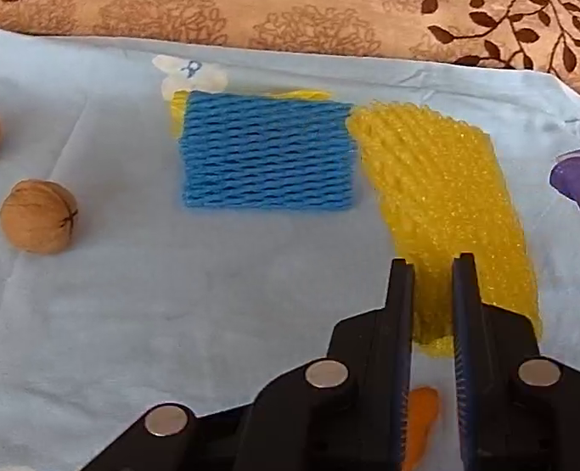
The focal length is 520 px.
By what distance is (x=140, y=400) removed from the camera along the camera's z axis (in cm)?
19.8

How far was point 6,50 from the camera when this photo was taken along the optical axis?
28.5 cm

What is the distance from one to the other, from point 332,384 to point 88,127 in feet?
0.827

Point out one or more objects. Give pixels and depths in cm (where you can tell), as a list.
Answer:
- blue foam net (267, 152)
- yellow foam net (444, 199)
- light blue cloth (4, 341): 20.1 cm

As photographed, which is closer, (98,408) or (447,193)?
(447,193)

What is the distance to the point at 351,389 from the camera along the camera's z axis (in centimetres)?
7.9

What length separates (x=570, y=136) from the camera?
0.322 metres

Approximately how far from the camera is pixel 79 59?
29.4 cm

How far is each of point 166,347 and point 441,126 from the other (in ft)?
0.467

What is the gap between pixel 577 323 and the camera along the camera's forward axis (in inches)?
9.34

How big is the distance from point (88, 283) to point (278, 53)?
192mm

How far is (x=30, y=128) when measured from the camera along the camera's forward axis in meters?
0.276

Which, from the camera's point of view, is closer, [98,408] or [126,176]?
[98,408]

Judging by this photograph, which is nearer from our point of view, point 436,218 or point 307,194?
point 436,218

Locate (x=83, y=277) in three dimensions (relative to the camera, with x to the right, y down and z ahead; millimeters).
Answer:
(-95, 22, 227)

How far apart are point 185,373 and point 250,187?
0.323 feet

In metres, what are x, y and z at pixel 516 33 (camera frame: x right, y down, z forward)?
(0.196, -0.177, 0.404)

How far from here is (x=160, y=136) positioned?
28.7cm
